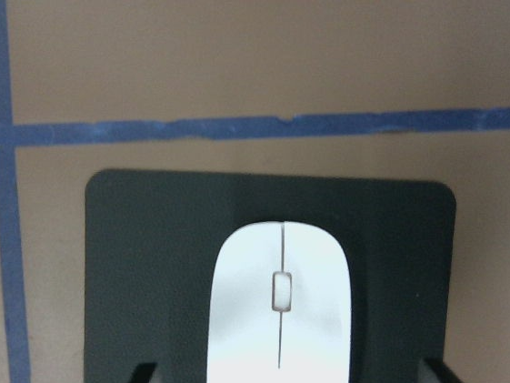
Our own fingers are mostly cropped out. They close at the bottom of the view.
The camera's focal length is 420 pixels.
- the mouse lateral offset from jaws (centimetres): 0.3 to the left
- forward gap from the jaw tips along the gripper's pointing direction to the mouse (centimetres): 0.9
